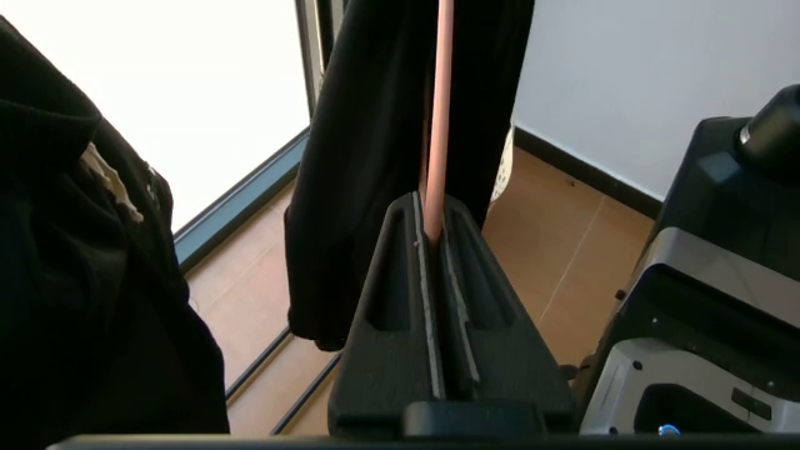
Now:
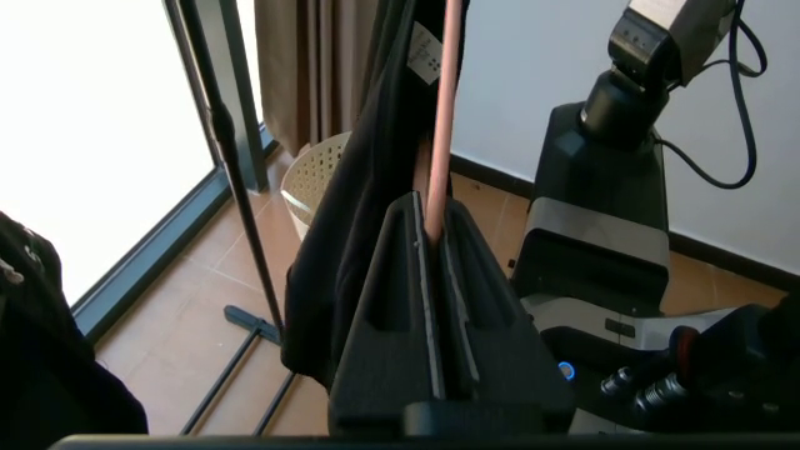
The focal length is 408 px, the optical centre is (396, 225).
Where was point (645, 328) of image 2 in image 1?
[786, 412]
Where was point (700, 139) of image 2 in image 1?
out of view
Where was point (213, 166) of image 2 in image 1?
[308, 122]
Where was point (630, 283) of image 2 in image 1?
[771, 350]
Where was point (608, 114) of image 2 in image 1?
[781, 139]
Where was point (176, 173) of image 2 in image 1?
[275, 125]
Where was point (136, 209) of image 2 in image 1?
[236, 154]
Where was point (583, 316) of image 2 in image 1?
[703, 378]
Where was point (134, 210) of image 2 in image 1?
[234, 155]
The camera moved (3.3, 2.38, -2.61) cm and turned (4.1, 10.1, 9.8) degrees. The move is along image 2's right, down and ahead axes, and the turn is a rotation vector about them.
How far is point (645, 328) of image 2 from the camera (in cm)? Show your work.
Same point in image 1: (786, 412)
Lens distortion: small
Corrected for the turn = (786, 412) rotated by (-4.1, -10.1, -9.8) degrees = (699, 363)
Shift in x = 699 - 645 = 54 px
Pixels from centre = 699 - 396 = 303 px
Depth = (focal length * move right - pixels from centre * move ahead) / shift = (408 * 3.3 - 303 * (-2.61)) / 54 = (1346.4 - (-790.83)) / 54 = 2137.23 / 54 = 39.6 cm
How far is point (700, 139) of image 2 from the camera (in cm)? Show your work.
Same point in image 1: out of view, so can't triangulate
Estimated depth: about 134.6 cm
